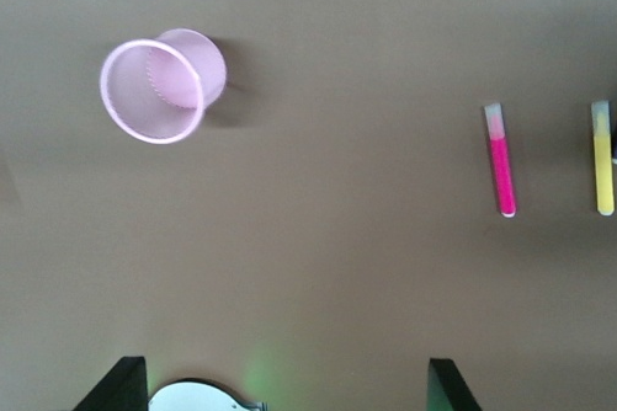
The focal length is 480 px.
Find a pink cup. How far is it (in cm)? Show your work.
Pixel: (159, 83)
Opposite edges: (105, 104), (226, 71)
Size in the image = sqrt((226 - 105)^2 + (104 - 71)^2) = 125 px
Real size: about 11.9 cm
Distance = focal length * real size / size in the image = 480 * 11.9 / 125 = 45.7 cm
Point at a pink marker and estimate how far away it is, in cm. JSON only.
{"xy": [504, 183], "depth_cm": 51.7}
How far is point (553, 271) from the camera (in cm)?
57.4
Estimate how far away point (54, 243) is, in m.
0.598
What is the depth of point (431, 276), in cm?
58.7
